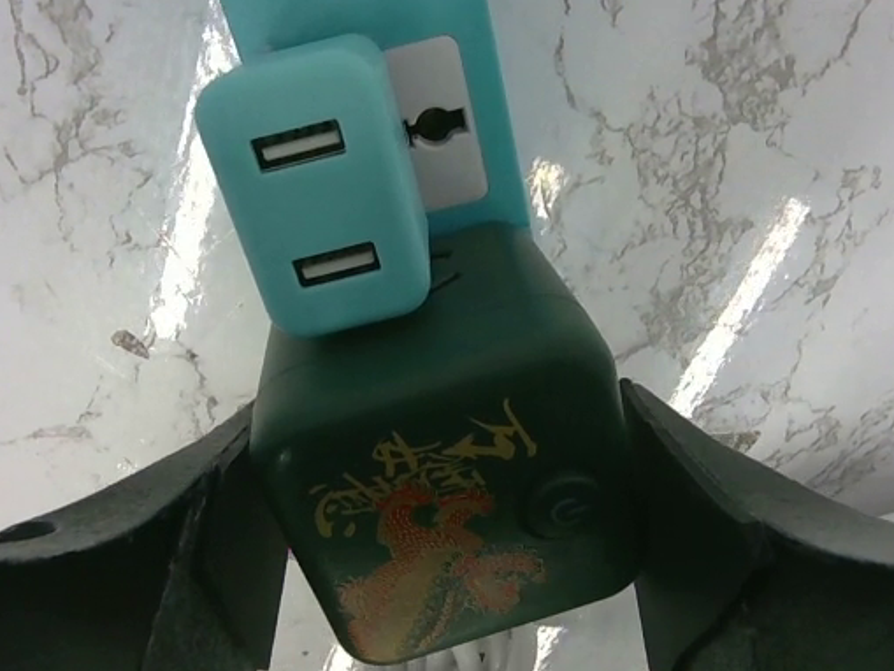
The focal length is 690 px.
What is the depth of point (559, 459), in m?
0.104
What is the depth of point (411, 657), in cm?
11.9
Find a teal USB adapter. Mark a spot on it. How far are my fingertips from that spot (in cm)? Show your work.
Where the fingertips would meet: at (462, 401), depth ≈ 14.9 cm
Teal USB adapter: at (306, 141), depth ≈ 9.8 cm
Ahead = object depth - fingertip depth = 9.8 - 14.9 = -5.1 cm
Right of the fingertips ≈ -2.2 cm
Down from the fingertips ≈ -4.3 cm
Distance = sqrt(ahead^2 + right^2 + down^2) = sqrt((-5.1)^2 + (-2.2)^2 + (-4.3)^2) = 7.0 cm
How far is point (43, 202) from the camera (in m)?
0.168
